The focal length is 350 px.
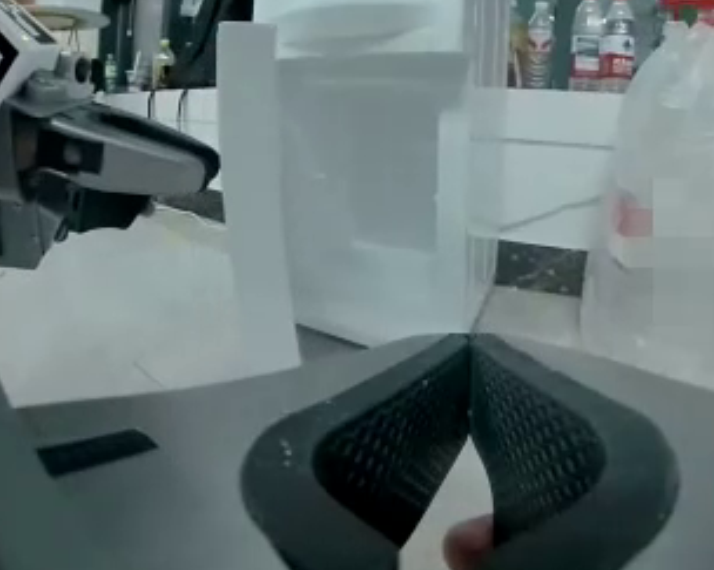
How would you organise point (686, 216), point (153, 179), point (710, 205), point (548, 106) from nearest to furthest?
point (153, 179) < point (710, 205) < point (686, 216) < point (548, 106)

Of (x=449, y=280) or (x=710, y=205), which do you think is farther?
(x=449, y=280)

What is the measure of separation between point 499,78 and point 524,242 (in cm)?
30.3

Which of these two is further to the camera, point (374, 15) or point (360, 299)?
point (360, 299)

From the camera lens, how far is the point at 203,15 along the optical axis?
3.476ft

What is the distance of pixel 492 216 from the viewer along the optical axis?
1.729 ft

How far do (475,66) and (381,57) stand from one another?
0.105 meters

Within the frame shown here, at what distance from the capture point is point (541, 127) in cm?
49.6

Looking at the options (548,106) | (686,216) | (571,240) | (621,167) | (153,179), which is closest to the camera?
(153,179)

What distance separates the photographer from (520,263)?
61.5 centimetres

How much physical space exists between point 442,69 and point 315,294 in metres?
0.347

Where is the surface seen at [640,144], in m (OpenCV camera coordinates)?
(0.308, -0.139, 0.287)

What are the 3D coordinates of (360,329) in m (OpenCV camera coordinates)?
(0.004, 0.060, 0.511)

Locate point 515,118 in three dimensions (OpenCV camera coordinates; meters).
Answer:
(0.263, -0.276, 0.514)

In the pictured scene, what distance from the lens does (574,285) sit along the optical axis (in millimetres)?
572

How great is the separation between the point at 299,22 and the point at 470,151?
0.248 m

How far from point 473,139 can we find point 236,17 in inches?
43.37

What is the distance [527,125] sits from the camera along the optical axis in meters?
0.508

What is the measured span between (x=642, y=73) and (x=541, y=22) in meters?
0.461

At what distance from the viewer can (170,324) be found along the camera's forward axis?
641mm

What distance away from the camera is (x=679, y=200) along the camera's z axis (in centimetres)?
25.7

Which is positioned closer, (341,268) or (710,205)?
(710,205)

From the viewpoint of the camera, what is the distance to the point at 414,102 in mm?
330
